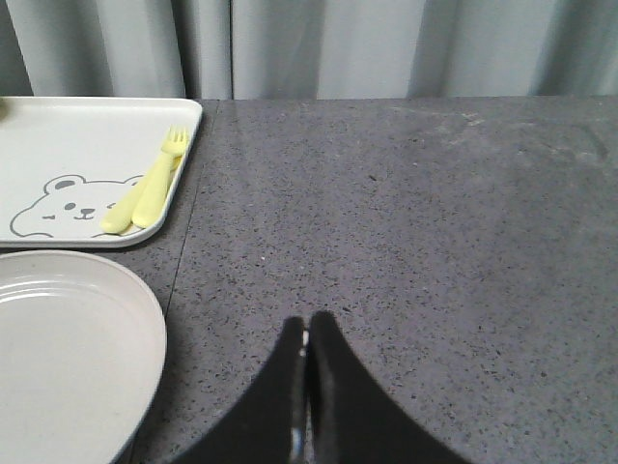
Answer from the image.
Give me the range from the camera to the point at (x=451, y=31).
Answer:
About 60.4 cm from the camera.
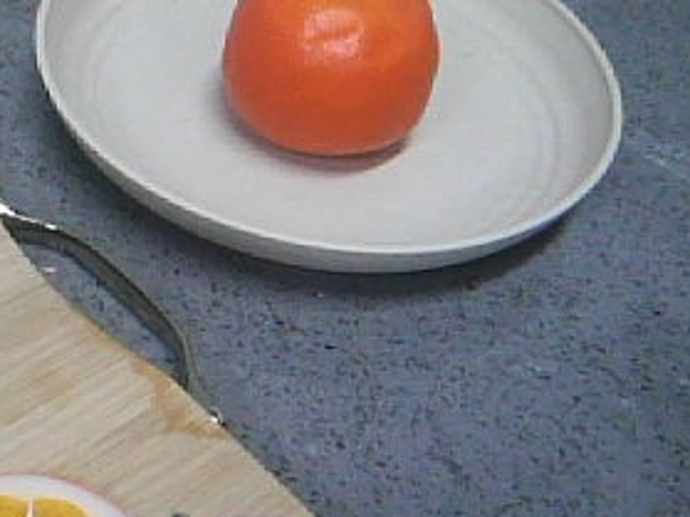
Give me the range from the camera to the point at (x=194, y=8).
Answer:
About 47.1 cm from the camera.
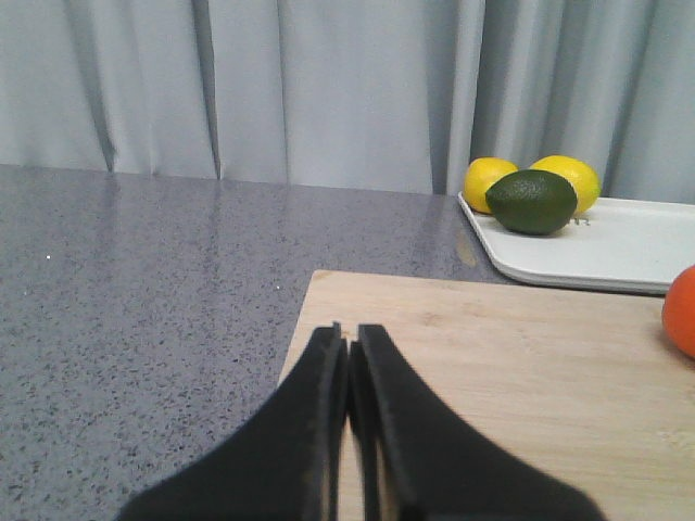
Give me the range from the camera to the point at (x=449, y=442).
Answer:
About 7.2 cm from the camera.
